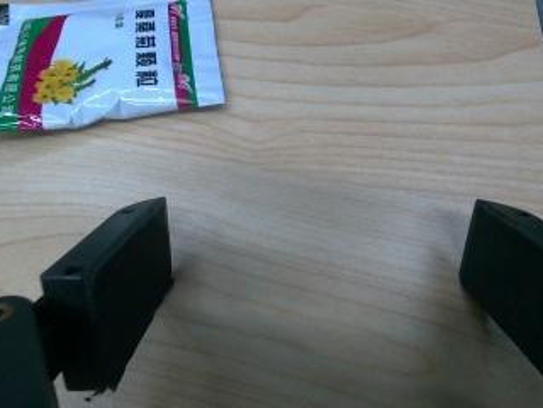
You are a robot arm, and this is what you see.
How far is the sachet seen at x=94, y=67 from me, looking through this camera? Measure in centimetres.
12.9 cm.
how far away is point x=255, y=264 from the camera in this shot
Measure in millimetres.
Looks like 103 mm.
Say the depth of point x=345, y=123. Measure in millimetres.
126 mm or so.
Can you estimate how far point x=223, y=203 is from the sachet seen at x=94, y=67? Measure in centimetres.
My estimate is 6.8 cm.
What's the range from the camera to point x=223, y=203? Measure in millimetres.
112 mm.
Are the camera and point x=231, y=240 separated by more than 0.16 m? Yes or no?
No.
